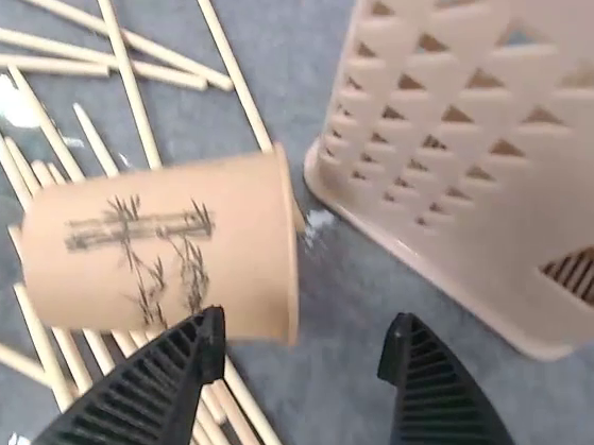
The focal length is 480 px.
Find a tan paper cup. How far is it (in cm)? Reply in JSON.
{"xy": [139, 250], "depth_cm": 15.1}
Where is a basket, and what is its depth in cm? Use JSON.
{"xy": [453, 151], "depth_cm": 14.1}
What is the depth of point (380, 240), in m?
0.219
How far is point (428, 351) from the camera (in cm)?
11.5
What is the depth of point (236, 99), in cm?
24.5
